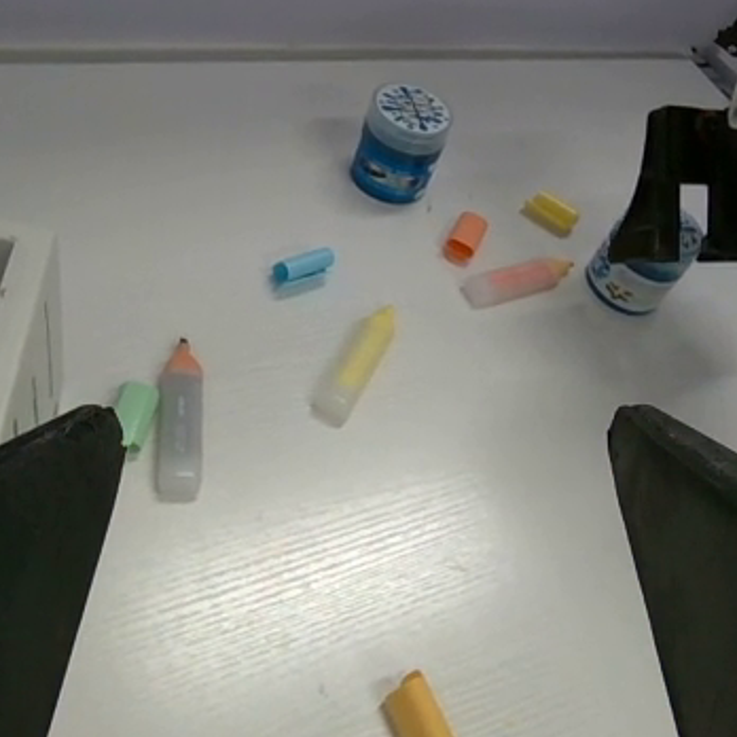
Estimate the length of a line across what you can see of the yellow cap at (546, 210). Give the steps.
Real size ≈ 4.4 cm
Opposite edges: (528, 199), (573, 226)
Size in pixels = √((573 - 528)² + (226 - 199)²) = 52 px
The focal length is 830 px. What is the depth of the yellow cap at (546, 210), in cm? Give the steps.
Distance from the camera = focal length · real size / size in pixels = 830 · 4.4 / 52 = 70.2 cm
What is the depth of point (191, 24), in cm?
71.9
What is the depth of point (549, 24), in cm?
89.0
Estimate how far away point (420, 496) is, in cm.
49.5
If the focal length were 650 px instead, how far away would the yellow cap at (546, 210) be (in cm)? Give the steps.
Distance from the camera = focal length · real size / size in pixels = 650 · 4.4 / 52 = 55.0 cm
